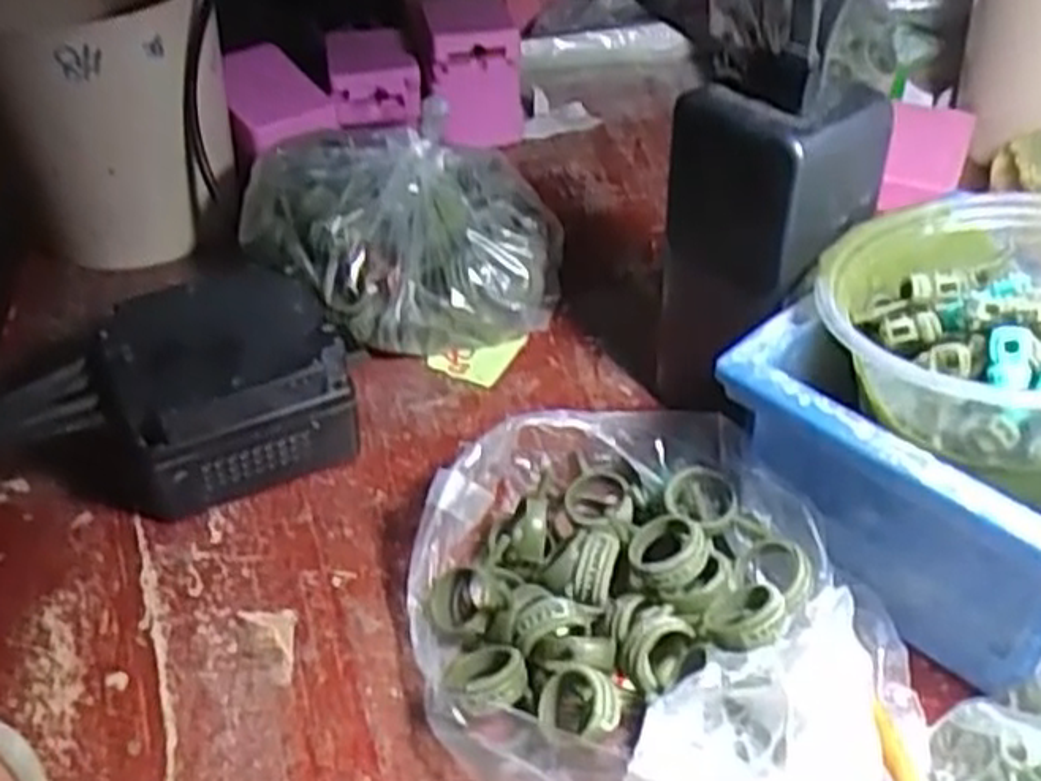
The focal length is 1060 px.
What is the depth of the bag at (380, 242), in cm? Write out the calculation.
Edges: (238, 236), (564, 236)
True size ≈ 14.1 cm
Apparent size = 564 - 238 = 326 px
Distance = focal length · true size / apparent size = 1060 · 14.1 / 326 = 45.8 cm
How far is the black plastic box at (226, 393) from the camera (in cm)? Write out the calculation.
Edges: (106, 423), (345, 351)
True size ≈ 9.3 cm
Apparent size = √((345 - 106)² + (423 - 351)²) = 250 px
Distance = focal length · true size / apparent size = 1060 · 9.3 / 250 = 39.4 cm
